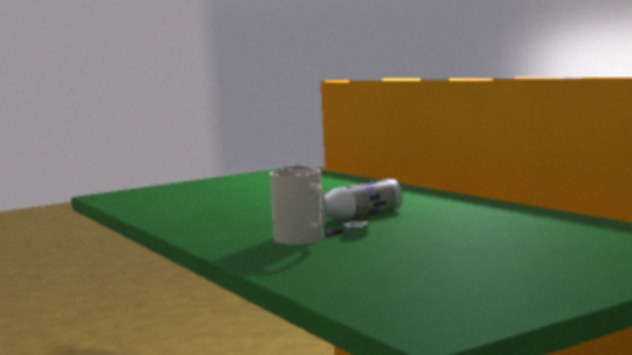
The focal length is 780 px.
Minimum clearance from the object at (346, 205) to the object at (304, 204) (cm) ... 4
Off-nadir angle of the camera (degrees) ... 81
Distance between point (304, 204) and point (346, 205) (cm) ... 15
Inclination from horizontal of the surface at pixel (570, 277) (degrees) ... 0
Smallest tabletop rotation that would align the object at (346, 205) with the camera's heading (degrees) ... 56
